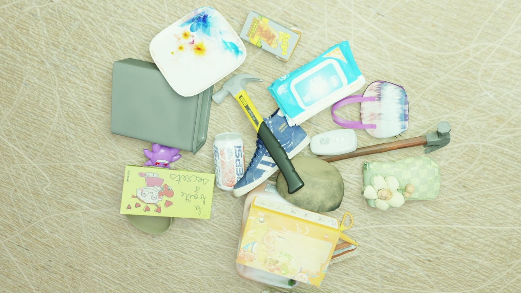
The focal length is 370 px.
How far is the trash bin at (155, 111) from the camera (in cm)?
91.9
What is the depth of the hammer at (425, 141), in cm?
88.8
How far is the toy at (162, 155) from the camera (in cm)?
98.9
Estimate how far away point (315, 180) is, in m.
0.842
